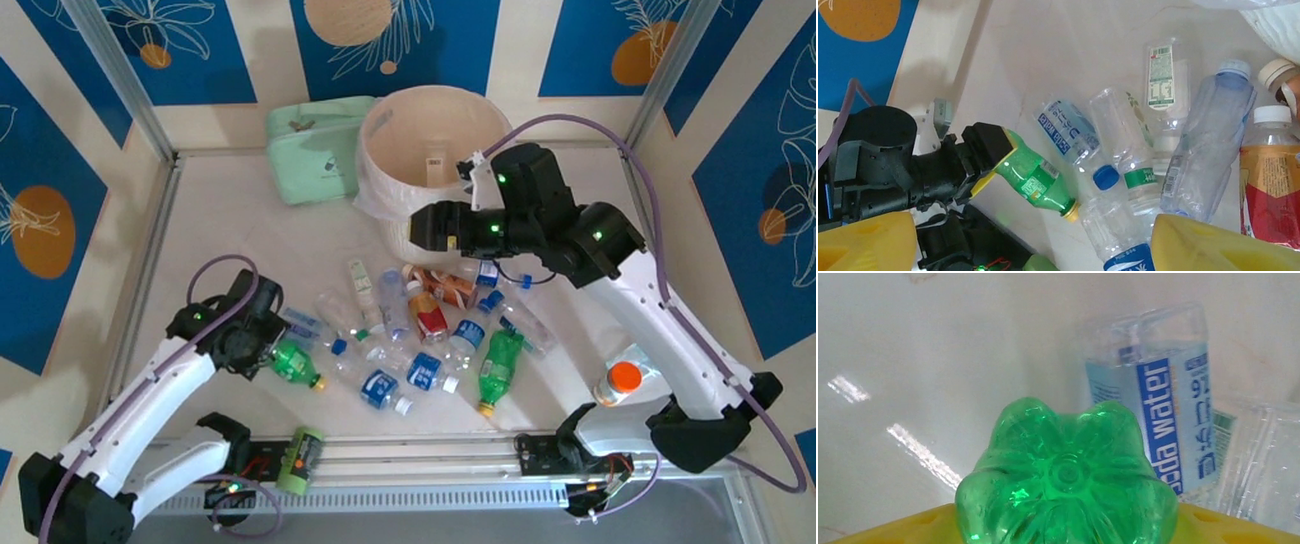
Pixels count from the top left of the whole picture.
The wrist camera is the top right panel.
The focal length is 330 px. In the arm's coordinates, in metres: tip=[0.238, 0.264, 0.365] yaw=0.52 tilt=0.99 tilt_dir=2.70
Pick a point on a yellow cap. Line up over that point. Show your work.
Yellow cap: at (1071, 210)
Going straight down, the gripper lands at: (1241, 215)
Gap right in the picture ≈ -0.209 m
Gap up in the picture ≈ 0.005 m
Picture right, in the arm's axes = (cos(yaw), sin(yaw)) = (cos(0.52), sin(0.52)) = (0.868, 0.497)
Picture up, in the arm's axes = (-sin(yaw), cos(yaw)) = (-0.497, 0.868)
Move = gap right × picture right + gap up × picture up = -0.209 × (0.868, 0.497) + 0.005 × (-0.497, 0.868) = (-0.184, -0.100) m
Target = tip + move = (0.238, 0.264) + (-0.184, -0.100) = (0.054, 0.164) m
Distance to move = √((-0.184)² + (-0.100)²) = 0.209 m
Already lined up (within 0.02 m)? 0.209 ≥ 0.02, so no
